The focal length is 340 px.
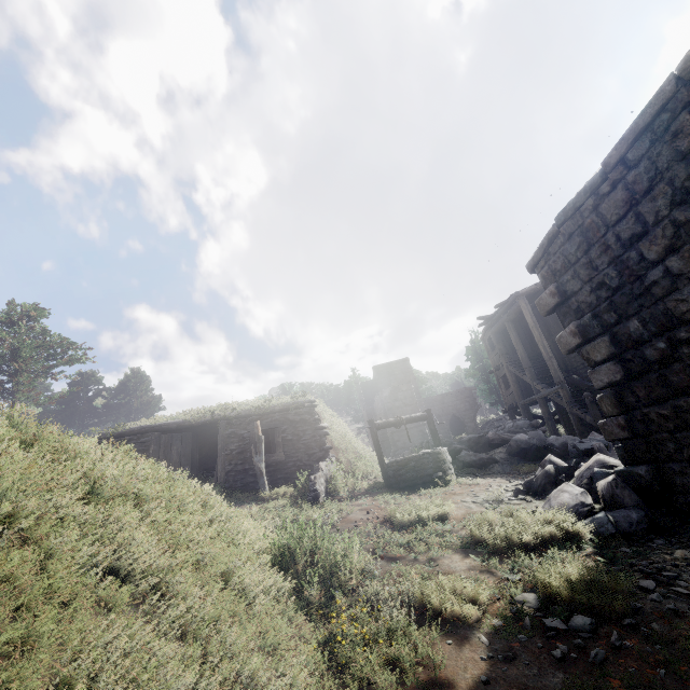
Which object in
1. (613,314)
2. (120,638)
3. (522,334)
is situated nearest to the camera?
(120,638)

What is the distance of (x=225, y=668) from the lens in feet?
7.23

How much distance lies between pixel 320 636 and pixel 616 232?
6371 millimetres

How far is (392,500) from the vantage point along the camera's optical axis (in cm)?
773

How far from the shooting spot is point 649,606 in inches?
132

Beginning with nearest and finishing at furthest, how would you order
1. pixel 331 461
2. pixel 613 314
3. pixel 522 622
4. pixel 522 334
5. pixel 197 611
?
pixel 197 611, pixel 522 622, pixel 613 314, pixel 331 461, pixel 522 334

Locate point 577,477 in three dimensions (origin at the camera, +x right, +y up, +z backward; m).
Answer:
(4.54, -2.58, -6.74)

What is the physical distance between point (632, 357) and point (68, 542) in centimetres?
693

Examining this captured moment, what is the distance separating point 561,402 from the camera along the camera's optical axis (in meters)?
17.6

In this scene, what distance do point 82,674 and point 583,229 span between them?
24.1ft

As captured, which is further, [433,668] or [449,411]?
[449,411]

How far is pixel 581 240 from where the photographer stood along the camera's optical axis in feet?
18.7

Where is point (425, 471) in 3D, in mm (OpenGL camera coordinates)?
(2115, -3336, -9086)

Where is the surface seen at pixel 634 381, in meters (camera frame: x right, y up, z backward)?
(4.47, -0.56, -5.33)

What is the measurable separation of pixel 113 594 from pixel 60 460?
116 centimetres

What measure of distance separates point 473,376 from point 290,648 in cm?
4190

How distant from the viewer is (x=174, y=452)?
1288 centimetres

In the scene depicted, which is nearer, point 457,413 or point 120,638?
point 120,638

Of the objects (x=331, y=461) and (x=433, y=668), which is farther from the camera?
(x=331, y=461)

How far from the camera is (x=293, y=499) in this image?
8.68 meters

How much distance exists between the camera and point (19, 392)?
2509 cm

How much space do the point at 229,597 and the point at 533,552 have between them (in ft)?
12.7

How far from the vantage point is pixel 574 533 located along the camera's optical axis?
4.91 m
